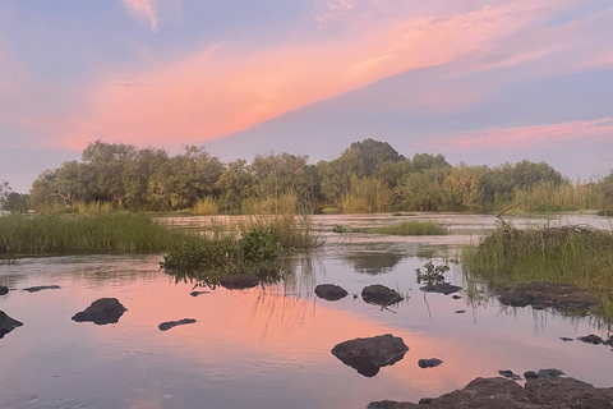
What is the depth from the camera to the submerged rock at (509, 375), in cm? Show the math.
Opposite edges: (497, 371), (521, 378)
Physical span across the line of sight ≈ 18.3 cm
Span in pixels = √((521 − 497)² + (378 − 371)²) = 25 px
Focal length ≈ 570 px
Distance from the camera = focal length × physical span / span in pixels = 570 × 18.3 / 25 = 417.2 cm
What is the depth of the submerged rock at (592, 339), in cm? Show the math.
Opposite edges: (578, 337), (603, 343)
Physical span across the line of sight ≈ 23.3 cm
Span in pixels = √((603 − 578)² + (343 − 337)²) = 26 px
Distance from the camera = focal length × physical span / span in pixels = 570 × 23.3 / 26 = 510.8 cm
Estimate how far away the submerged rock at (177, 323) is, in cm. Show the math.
Opposite edges: (158, 328), (195, 319)
Physical span across the line of sight ≈ 40.0 cm
Span in pixels = √((195 − 158)² + (328 − 319)²) = 38 px
Distance from the camera = focal length × physical span / span in pixels = 570 × 40.0 / 38 = 600.0 cm
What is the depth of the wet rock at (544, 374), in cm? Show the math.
Opposite edges: (523, 376), (564, 372)
Physical span across the line of sight ≈ 29.9 cm
Span in pixels = √((564 − 523)² + (376 − 372)²) = 41 px
Distance from the camera = focal length × physical span / span in pixels = 570 × 29.9 / 41 = 415.7 cm
